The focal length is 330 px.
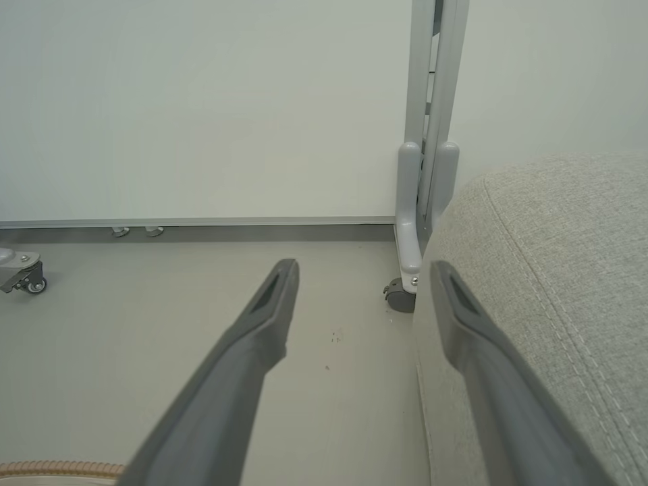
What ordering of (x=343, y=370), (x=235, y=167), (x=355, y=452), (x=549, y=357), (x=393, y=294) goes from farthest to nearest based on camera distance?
(x=235, y=167) > (x=393, y=294) > (x=343, y=370) > (x=355, y=452) > (x=549, y=357)

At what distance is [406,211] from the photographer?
64.9 cm

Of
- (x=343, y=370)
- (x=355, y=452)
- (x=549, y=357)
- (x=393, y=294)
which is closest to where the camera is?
(x=549, y=357)

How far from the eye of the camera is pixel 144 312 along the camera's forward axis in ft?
2.082

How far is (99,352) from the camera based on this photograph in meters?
0.576

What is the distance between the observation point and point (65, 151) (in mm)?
660

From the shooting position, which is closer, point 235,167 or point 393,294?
point 393,294

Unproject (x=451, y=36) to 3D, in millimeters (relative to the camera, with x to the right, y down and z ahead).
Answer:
(191, -311, 476)

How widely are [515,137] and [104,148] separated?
758mm

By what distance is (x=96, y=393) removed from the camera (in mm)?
518

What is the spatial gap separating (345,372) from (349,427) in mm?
80

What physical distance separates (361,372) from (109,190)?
2.034 ft

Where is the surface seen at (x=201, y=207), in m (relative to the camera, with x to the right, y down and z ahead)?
(-0.255, -0.074, 0.713)

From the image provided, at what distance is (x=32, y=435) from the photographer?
476mm

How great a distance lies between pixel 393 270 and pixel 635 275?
49.9cm

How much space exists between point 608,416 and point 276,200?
620mm

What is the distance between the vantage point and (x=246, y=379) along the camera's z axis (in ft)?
0.240

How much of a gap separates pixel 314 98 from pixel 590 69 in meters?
0.443

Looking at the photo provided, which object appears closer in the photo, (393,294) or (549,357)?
(549,357)

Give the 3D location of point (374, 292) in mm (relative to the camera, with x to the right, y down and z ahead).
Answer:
(96, 93, 614)

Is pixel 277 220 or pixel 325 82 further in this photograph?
pixel 277 220

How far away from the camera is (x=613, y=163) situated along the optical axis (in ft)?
0.785

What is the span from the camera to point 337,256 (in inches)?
27.73
